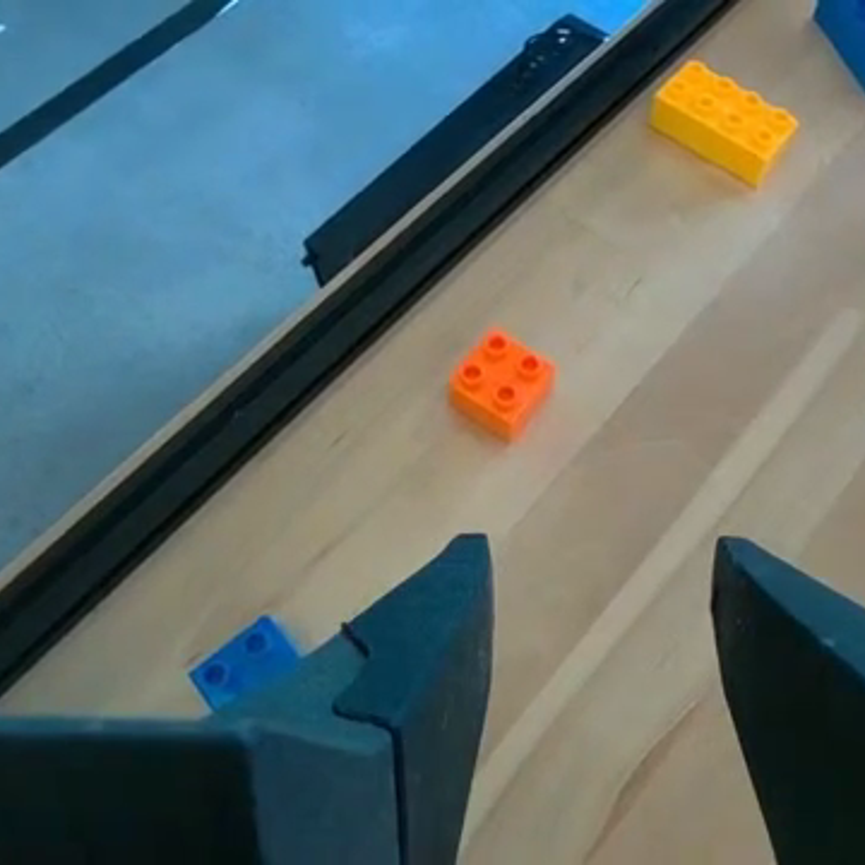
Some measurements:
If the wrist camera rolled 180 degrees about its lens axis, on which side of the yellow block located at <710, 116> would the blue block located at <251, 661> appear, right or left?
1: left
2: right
2
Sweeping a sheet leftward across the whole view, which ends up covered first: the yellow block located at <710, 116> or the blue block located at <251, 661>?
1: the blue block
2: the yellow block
2
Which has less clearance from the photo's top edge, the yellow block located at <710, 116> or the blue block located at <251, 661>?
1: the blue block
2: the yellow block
2
